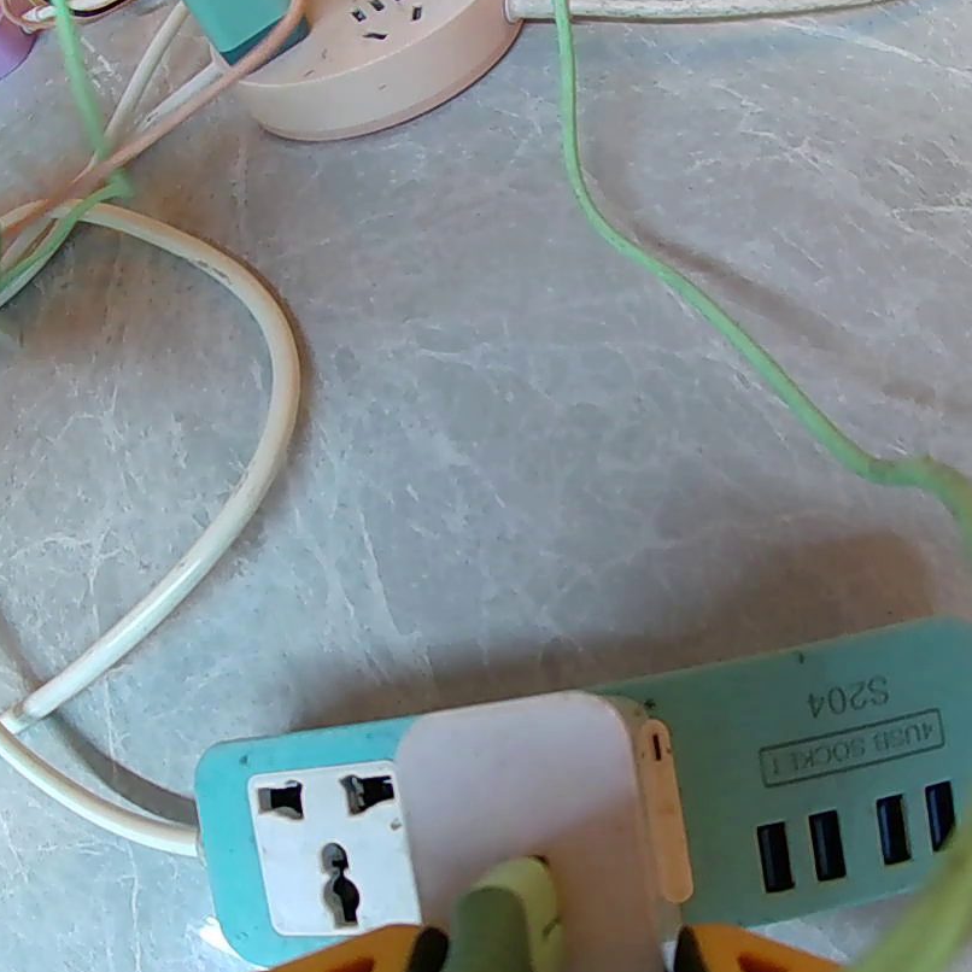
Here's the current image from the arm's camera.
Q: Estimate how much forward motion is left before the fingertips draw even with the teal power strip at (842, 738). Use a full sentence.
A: Projected onto the approach axis, the distance from the fingertips to the teal power strip at (842, 738) comes to 4 cm.
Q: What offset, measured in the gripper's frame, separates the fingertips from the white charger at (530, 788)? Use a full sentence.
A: To land the fingertips on the white charger at (530, 788), translate the gripper 0 cm left, 2 cm up and 1 cm forward.
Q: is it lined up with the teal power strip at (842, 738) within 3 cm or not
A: No.
